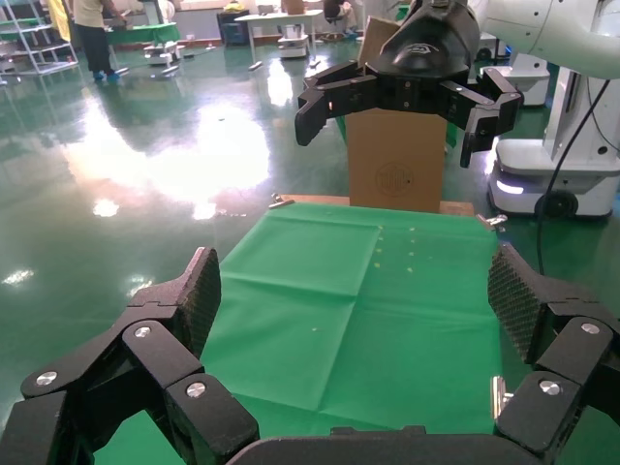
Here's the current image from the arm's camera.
Where along the depth axis is the carton at column 395, row 165, counting from the camera? Answer: 1545 mm
Of the spot at pixel column 379, row 264 and the spot at pixel column 271, row 390, is the latter farther from the camera? Answer: no
In this picture, how far from the camera is the spot at pixel column 432, row 206? Answer: 1616 mm
Which sits closer to the camera, the spot at pixel column 317, row 414 or the spot at pixel column 257, row 264, in this frame? Answer: the spot at pixel column 317, row 414
Could you estimate how far the spot at pixel column 448, row 238 is from the camera? Answer: 1025 mm
Measure the carton at column 395, row 165 to the spot at pixel column 440, row 327, straight line. Answer: 886 mm
Would you say the spot at pixel column 440, row 327 sits under 1000 mm away from the camera? Answer: yes
How far are the spot at pixel column 432, row 206 and the spot at pixel column 317, row 414 from each other? Answer: 1154 mm
